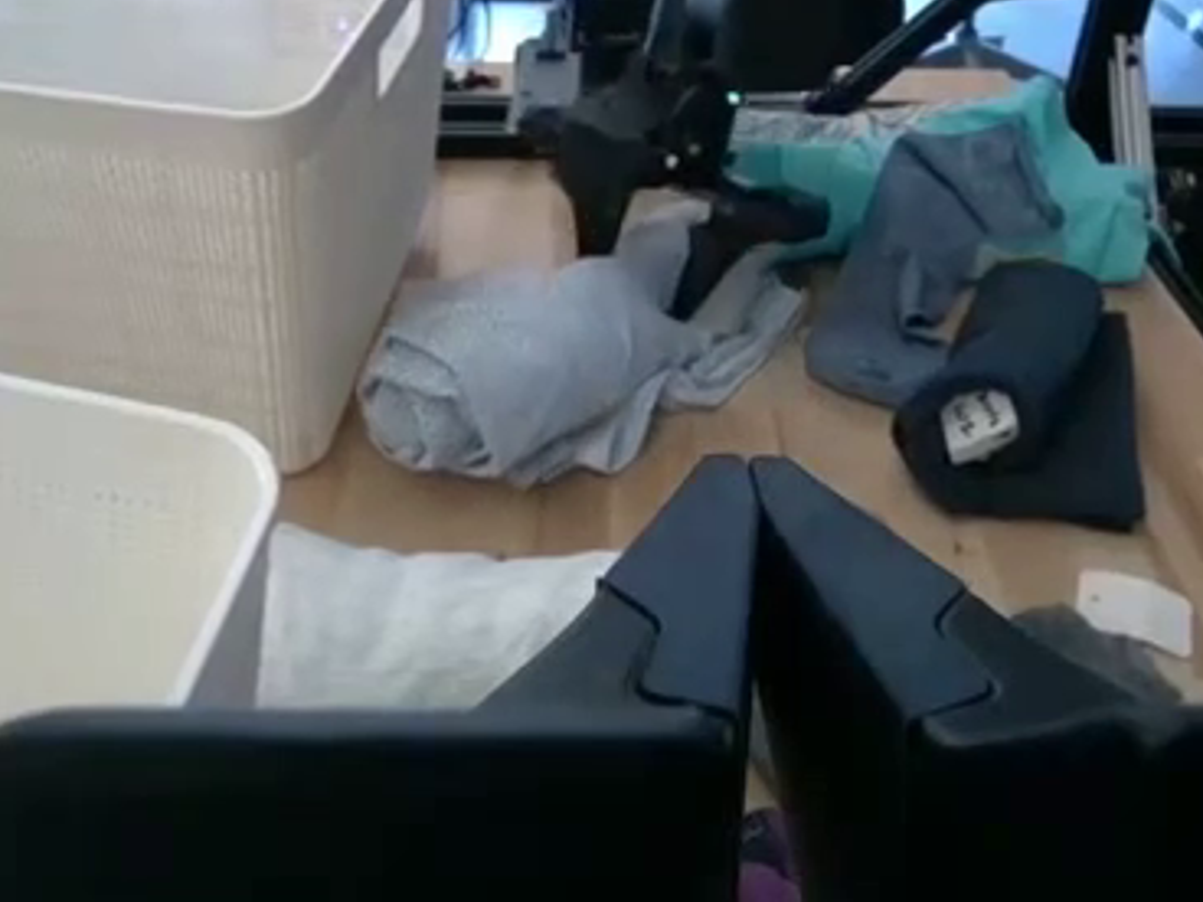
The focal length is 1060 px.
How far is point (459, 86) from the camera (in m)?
0.880
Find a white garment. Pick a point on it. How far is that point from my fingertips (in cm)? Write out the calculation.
Where the fingertips would meet: at (752, 509), depth ≈ 11.0 cm
White garment: at (531, 361), depth ≈ 47.2 cm
Forward = object depth - fingertip depth = 47.2 - 11.0 = 36.2 cm
Right of the fingertips ≈ -6.5 cm
Down from the fingertips ≈ -0.3 cm
Total distance = √(forward² + right² + down²) = √(36.2² + (-6.5)² + (-0.3)²) = 36.8 cm
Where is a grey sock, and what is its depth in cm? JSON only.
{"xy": [959, 210], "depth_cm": 64.9}
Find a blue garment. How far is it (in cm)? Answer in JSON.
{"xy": [799, 151], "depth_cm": 66.1}
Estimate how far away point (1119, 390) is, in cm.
56.1
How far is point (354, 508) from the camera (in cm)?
50.5
